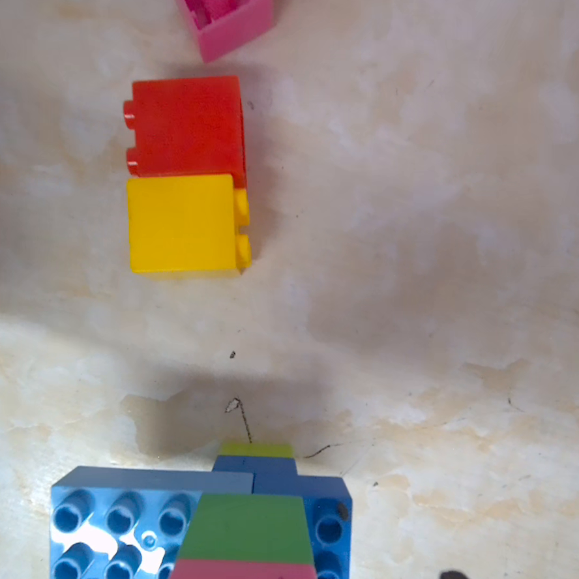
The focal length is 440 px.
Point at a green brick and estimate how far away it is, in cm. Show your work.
Location: (248, 529)
Edges: (189, 525), (308, 531)
Apparent size = sqrt((308 - 189)^2 + (531 - 525)^2) = 119 px
Real size: about 3.1 cm
Depth = focal length * real size / apparent size = 440 * 3.1 / 119 = 11.5 cm
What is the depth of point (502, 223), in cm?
19.1
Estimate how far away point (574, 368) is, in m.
0.195
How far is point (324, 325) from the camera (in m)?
0.193
